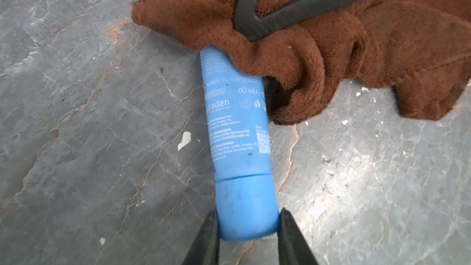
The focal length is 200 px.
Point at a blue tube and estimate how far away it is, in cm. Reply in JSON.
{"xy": [246, 202], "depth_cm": 8.3}
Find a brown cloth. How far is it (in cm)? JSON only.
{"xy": [406, 39], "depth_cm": 13.1}
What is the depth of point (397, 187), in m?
0.129
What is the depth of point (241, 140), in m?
0.092
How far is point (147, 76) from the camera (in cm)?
13.1
